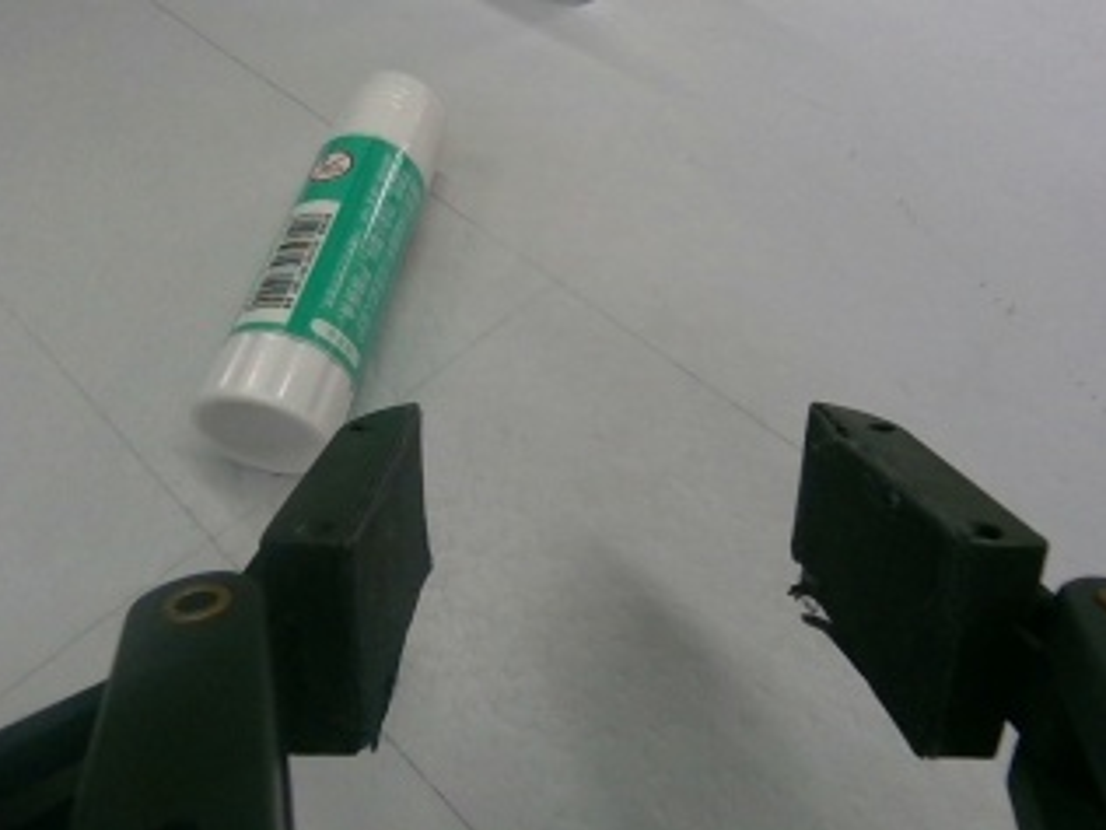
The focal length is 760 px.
the glue stick at pixel (274, 397) aperture needed: 2 cm
